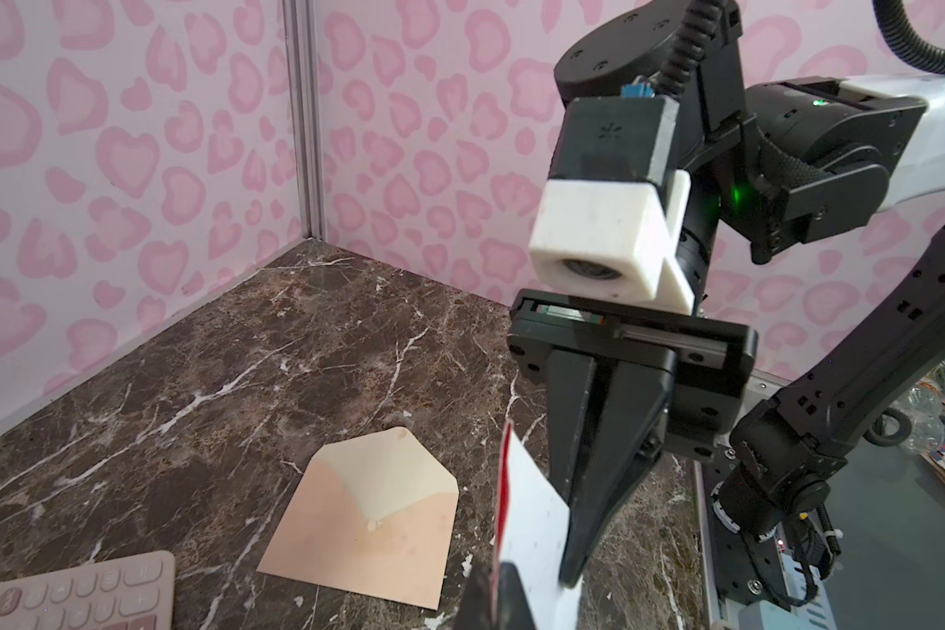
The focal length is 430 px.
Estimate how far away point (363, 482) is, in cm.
45.5
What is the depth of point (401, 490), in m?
0.457
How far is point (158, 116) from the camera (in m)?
0.522
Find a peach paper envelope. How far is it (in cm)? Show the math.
Location: (364, 522)
Edges: (347, 590), (380, 431)
Span in the image = √((380 - 347)² + (590 - 431)²) = 162 px
Physical span ≈ 16.1 cm
Distance = focal length × physical span / span in the image = 430 × 16.1 / 162 = 42.7 cm
